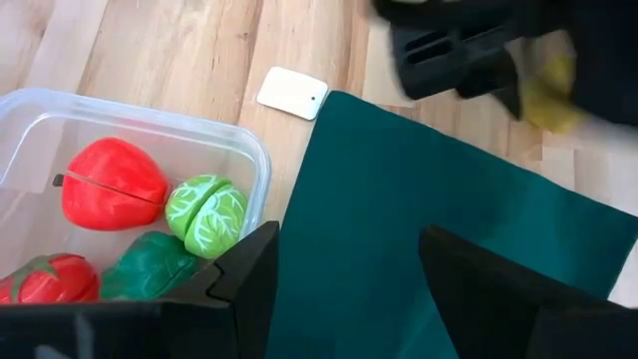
Prompt: In this picture, the small white block located at (292, 92) is left of the gripper or right?
Response: Left

Prompt: Forward gap along the approach axis between gripper tips and the small white block located at (292, 92)?
Response: 6.8 inches

Prompt: In the hand cam, gripper up or down to aim squarely at the small white block located at (292, 92)?
Response: Up

